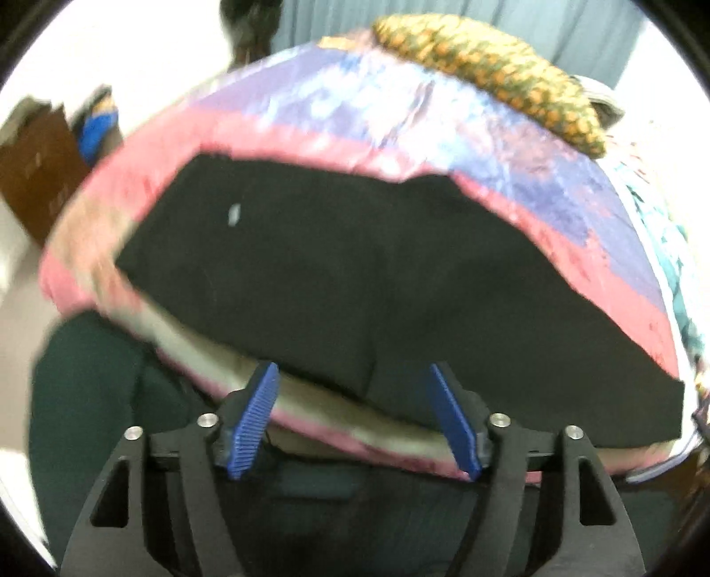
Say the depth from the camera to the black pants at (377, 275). 0.226 m
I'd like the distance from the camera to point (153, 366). 0.178 m
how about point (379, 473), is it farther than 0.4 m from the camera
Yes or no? No
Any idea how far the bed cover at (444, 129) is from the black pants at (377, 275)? 0.401 m
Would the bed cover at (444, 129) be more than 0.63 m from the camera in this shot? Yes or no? No
